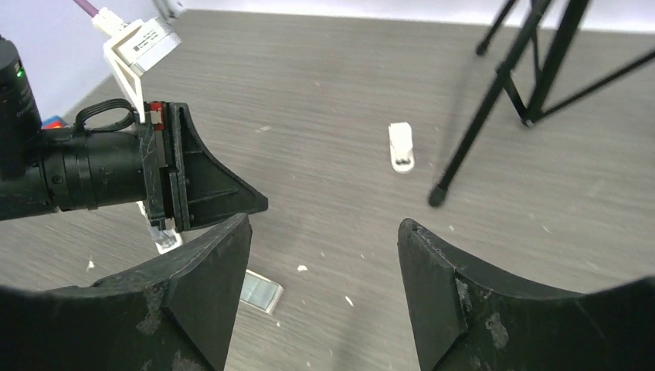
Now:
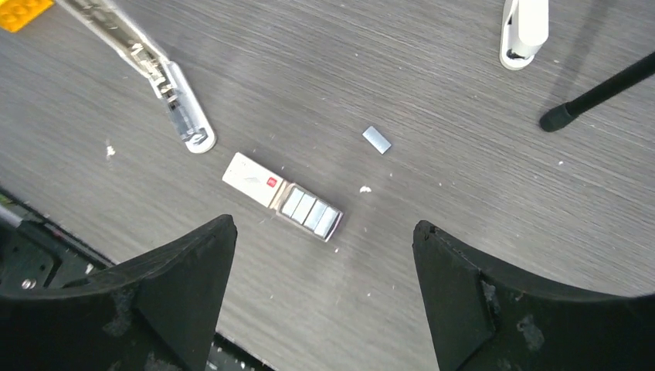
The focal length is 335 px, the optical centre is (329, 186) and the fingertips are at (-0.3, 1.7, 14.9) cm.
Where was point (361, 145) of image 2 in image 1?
[298, 235]
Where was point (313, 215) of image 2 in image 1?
[258, 291]
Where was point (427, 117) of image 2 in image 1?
[347, 209]
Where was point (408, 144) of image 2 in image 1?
[335, 229]
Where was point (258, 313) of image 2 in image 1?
out of view
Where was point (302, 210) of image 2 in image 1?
[248, 289]
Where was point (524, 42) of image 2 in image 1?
[398, 148]
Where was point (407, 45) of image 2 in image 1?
[330, 168]
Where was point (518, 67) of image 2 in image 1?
[406, 170]
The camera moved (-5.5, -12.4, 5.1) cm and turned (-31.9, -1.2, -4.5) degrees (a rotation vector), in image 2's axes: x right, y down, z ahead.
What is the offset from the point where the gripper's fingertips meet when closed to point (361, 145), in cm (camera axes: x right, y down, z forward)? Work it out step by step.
In image 1: (298, 235)
Lens distortion: small
Without the rotation = (298, 235) rotated by (31.9, 1.2, 4.5) degrees = (307, 37)
Parallax in y = 37 − 145 = -108 px
Pixels from centre = 37 − 186 = -149 px
Depth = (focal length × move down − pixels from centre × move ahead) ÷ parallax = (335 × (-12.4) − (-149) × 5.1) ÷ (-108) = (-4154 − (-759.9)) ÷ (-108) = -3394.1 ÷ (-108) = 31.4 cm
Right of the camera = (x − centre x) × depth ÷ focal length = (361 − 329) × 31.4 ÷ 335 = 3.0 cm
Down from the camera = (y − centre y) × depth ÷ focal length = (145 − 186) × 31.4 ÷ 335 = -3.8 cm
From the fingertips = (right, down, depth) − fingertips = (3.0, -3.8, 31.4) − (-0.3, 1.7, 14.9) = (3.3, -5.5, 16.5) cm
Between the fingers? no
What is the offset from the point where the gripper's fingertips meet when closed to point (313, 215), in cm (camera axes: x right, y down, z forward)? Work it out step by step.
In image 1: (258, 291)
Lens distortion: small
Without the rotation = (258, 291) rotated by (31.9, 1.2, 4.5) degrees = (266, 94)
Parallax in y = 94 − 215 = -121 px
Pixels from centre = 94 − 186 = -92 px
Depth = (focal length × move down − pixels from centre × move ahead) ÷ parallax = (335 × (-12.4) − (-92) × 5.1) ÷ (-121) = (-4154 − (-469.2)) ÷ (-121) = -3684.8 ÷ (-121) = 30.5 cm
Right of the camera = (x − centre x) × depth ÷ focal length = (313 − 329) × 30.5 ÷ 335 = -1.5 cm
Down from the camera = (y − centre y) × depth ÷ focal length = (215 − 186) × 30.5 ÷ 335 = 2.6 cm
From the fingertips = (right, down, depth) − fingertips = (-1.5, 2.6, 30.5) − (-0.3, 1.7, 14.9) = (-1.2, 0.9, 15.6) cm
Between the fingers? no
